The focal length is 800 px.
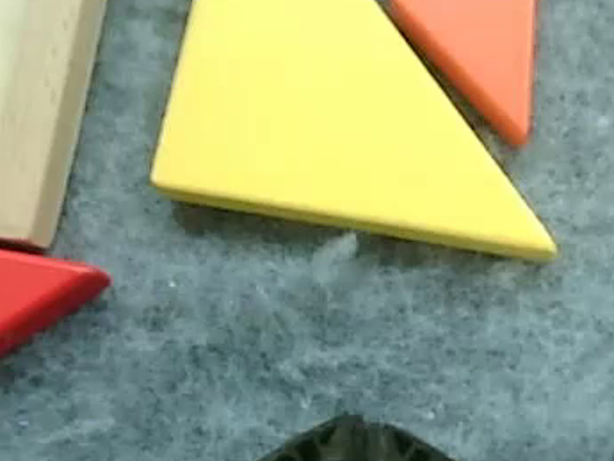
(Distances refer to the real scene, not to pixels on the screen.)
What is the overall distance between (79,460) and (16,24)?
7.4 centimetres

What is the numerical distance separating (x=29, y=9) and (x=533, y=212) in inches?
3.64

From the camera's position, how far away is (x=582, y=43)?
142 mm

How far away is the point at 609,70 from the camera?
0.140m

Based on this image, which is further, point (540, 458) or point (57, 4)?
point (57, 4)

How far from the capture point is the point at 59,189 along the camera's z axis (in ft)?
0.483

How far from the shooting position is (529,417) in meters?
0.128

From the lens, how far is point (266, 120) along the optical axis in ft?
0.453

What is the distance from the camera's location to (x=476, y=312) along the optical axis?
0.436 feet

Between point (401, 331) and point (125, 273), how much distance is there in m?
0.049

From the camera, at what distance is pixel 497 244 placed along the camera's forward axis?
5.08 inches

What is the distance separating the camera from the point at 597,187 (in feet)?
0.443

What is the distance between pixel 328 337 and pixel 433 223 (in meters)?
0.026

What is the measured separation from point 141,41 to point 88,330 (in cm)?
5.3

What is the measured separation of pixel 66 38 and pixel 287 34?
0.124ft

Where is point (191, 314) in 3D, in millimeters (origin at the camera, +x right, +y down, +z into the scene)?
(-20, 14, 140)

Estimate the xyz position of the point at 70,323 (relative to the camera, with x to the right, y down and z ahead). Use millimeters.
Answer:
(-40, 16, 143)

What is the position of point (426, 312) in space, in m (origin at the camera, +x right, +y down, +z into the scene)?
(0.020, 0.014, 0.134)

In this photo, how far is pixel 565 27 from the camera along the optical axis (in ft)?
0.469
